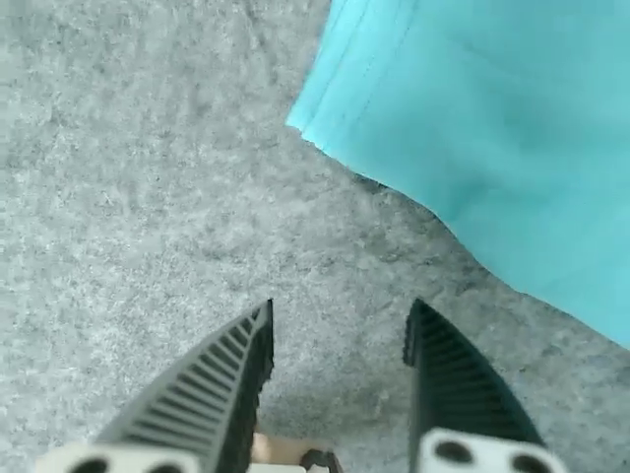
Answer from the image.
how far between the spot at column 393, row 236 and the spot at column 492, row 150
(in centimetres) Roughly is fine. Format: JSON
Answer: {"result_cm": 5}
Which one is farther, camera-wise: the spot at column 453, row 65 or the spot at column 393, row 236? Format: JSON
Answer: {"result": "spot at column 393, row 236"}
Is the spot at column 488, row 420 further back in the scene than the shirt near column 492, row 118? Format: JSON
Answer: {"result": false}
What's the range from the camera to the spot at column 538, row 223? (in centimetres) Roughly is fine. Format: JSON
Answer: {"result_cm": 20}
How far does the spot at column 199, row 223 lie from the point of view of this shot? (in centimetres) Roughly is fine. Format: JSON
Answer: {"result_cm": 19}
